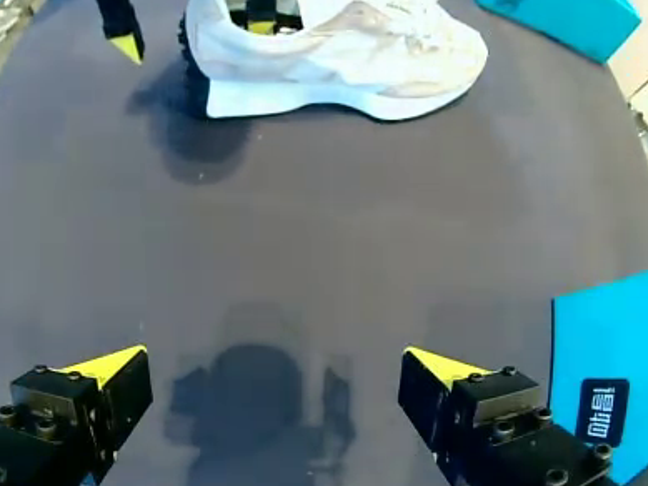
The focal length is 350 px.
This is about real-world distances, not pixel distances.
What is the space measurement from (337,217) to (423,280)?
8.6cm

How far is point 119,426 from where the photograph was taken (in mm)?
76

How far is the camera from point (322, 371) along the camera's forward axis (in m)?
0.24

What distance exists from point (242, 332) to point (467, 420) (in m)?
0.19

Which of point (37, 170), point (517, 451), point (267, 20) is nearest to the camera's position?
point (517, 451)

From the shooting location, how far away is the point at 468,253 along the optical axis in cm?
28.5

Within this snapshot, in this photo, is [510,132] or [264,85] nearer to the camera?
[264,85]

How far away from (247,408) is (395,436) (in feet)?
0.38

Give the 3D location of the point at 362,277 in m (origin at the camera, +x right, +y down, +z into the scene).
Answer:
(0.029, 0.026, 0.265)

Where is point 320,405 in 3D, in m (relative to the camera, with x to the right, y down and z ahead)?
(0.000, 0.118, 0.236)

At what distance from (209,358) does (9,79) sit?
403 millimetres

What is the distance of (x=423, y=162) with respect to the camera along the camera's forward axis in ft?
0.98

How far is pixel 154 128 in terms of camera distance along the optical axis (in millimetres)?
269

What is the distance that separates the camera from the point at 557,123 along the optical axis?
354 mm

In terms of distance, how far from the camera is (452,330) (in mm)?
265

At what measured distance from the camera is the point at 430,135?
309 millimetres

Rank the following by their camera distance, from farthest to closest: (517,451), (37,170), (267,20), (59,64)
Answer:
(59,64) → (37,170) → (267,20) → (517,451)

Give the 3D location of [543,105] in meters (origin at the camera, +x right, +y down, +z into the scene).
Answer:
(0.286, -0.166, 0.358)

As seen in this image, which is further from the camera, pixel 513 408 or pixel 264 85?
pixel 264 85

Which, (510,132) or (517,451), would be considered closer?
(517,451)

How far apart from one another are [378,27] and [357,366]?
0.24 m

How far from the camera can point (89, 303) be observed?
22.4 centimetres

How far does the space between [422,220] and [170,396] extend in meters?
0.24
